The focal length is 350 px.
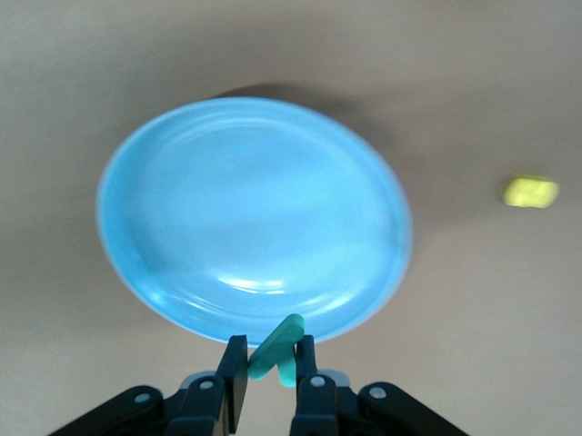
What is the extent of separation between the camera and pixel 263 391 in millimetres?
366

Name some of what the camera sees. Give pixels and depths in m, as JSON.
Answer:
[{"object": "blue plate", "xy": [245, 219], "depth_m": 0.241}]

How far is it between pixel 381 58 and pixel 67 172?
210 mm

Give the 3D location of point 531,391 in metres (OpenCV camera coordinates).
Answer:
(0.234, 0.167, 0.344)

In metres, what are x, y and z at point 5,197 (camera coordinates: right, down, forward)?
(-0.204, -0.017, 0.247)

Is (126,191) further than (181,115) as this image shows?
Yes

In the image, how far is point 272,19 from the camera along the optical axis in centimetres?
17.9

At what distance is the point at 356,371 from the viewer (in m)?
0.340

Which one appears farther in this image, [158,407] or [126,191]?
[126,191]

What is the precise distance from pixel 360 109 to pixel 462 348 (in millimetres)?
238

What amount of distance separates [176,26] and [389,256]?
0.604 feet

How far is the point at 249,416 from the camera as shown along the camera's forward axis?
1.298 ft

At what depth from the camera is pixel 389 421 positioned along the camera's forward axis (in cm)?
9.7

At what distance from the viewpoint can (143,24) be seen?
182mm

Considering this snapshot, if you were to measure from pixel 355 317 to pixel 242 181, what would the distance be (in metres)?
0.130

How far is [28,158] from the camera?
0.753 feet

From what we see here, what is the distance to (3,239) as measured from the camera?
26.9 cm
